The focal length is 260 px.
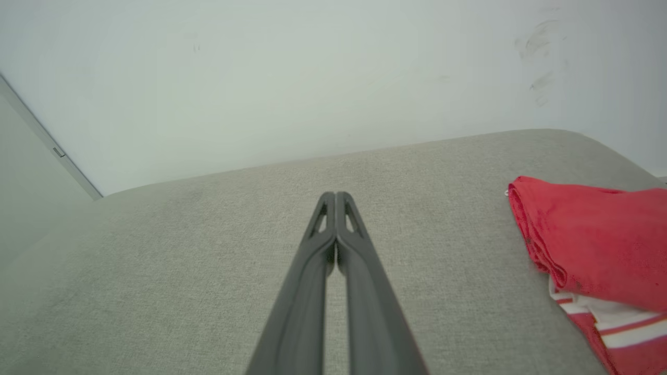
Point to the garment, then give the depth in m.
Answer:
(600, 245), 0.191 m

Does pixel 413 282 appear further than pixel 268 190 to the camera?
No

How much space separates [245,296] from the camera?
263mm

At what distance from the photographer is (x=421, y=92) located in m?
0.595

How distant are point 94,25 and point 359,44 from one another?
2.169ft

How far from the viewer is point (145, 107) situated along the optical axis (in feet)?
2.314

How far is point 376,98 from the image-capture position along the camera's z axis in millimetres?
614

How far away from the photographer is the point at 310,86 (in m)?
0.618

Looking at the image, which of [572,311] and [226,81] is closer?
[572,311]

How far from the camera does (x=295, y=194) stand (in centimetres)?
40.4

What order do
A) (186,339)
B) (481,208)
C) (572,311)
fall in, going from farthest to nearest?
(481,208) > (186,339) > (572,311)

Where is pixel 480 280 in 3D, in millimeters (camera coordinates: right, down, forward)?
(132, 87, 224)

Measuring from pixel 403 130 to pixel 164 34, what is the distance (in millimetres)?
626

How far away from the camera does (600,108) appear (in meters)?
0.559

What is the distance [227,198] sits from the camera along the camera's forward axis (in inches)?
17.35

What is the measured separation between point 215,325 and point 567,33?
78.6cm

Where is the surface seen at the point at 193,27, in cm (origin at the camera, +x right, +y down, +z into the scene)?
(-32.2, -36.3, 57.8)

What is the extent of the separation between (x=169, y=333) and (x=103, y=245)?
272 millimetres
